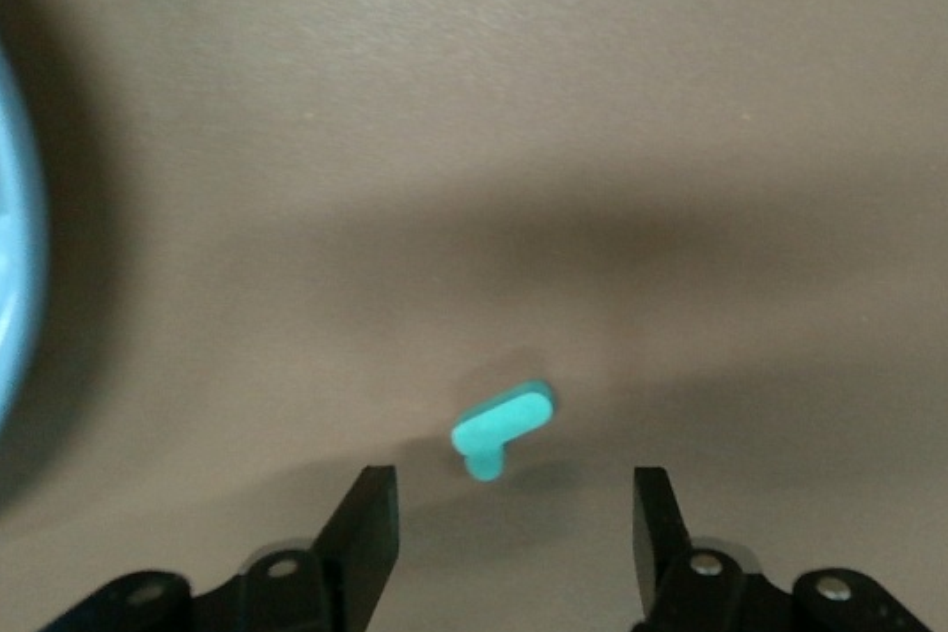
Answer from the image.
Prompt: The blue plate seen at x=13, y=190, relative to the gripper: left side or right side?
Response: left

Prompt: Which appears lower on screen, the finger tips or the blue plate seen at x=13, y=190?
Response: the finger tips

